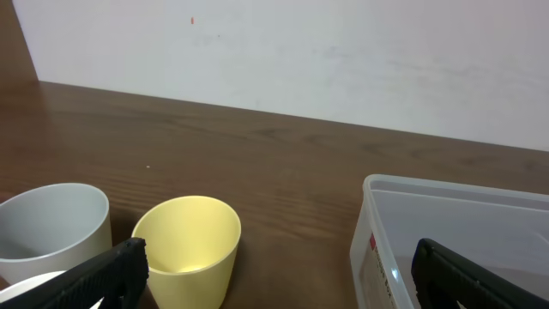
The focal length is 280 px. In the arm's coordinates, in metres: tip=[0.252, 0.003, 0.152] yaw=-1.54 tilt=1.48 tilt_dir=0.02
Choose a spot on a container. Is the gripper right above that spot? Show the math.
Container: pixel (486, 222)
Where the gripper would land: below the image
Offset right in the image: about 0.240 m
Offset up in the image: about 0.150 m
Image right, in the arm's axes = (cos(yaw), sin(yaw)) = (cos(-1.54), sin(-1.54)) = (0.031, -1.000)
Image up, in the arm's axes = (-sin(yaw), cos(yaw)) = (1.000, 0.031)
Move = offset right * image right + offset up * image up = 0.240 * (0.031, -1.000) + 0.150 * (1.000, 0.031) = (0.157, -0.235) m
Goal = tip + move = (0.252, 0.003) + (0.157, -0.235) = (0.409, -0.232) m
Length of the move = sqrt(0.157^2 + (-0.235)^2) = 0.283 m
Lined up (within 0.02 m)? 0.283 >= 0.02, so no
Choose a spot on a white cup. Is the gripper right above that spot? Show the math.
White cup: pixel (54, 218)
Where the gripper would land: below the image
Offset right in the image: about -0.175 m
Offset up in the image: about 0.109 m
Image right, in the arm's axes = (cos(yaw), sin(yaw)) = (cos(-1.54), sin(-1.54)) = (0.031, -1.000)
Image up, in the arm's axes = (-sin(yaw), cos(yaw)) = (1.000, 0.031)
Move = offset right * image right + offset up * image up = -0.175 * (0.031, -1.000) + 0.109 * (1.000, 0.031) = (0.104, 0.178) m
Goal = tip + move = (0.252, 0.003) + (0.104, 0.178) = (0.356, 0.181) m
Length of the move = sqrt(0.104^2 + 0.178^2) = 0.206 m
Lined up (within 0.02 m)? 0.206 >= 0.02, so no
